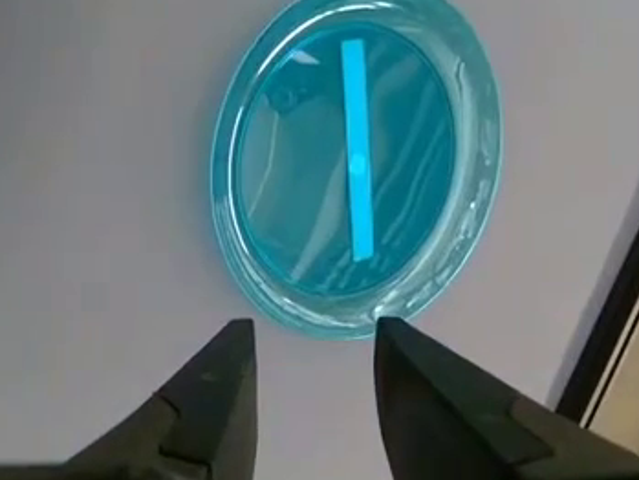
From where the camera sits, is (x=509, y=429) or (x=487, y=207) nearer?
(x=509, y=429)

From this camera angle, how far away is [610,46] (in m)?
0.364

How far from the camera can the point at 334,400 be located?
29.8cm

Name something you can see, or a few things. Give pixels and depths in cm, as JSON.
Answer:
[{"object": "blue plate", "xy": [412, 151], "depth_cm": 29.1}]

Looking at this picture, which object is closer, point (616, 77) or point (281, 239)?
point (281, 239)

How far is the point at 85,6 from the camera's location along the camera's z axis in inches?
7.59

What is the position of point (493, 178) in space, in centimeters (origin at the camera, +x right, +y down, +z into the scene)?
(8.8, -3.1, 31.8)

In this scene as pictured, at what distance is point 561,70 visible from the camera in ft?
1.129

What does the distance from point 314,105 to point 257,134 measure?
0.098ft

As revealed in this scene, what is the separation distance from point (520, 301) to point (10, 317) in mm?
286

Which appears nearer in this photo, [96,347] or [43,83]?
[43,83]

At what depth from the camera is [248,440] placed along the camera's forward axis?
0.289 feet

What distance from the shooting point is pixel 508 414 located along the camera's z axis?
72mm

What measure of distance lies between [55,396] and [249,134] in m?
0.127

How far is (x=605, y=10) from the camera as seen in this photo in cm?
35.4

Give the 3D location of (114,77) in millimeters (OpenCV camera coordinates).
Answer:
(-72, -57, 203)

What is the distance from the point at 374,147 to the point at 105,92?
0.124 metres

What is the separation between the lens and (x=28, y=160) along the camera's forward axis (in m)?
0.192
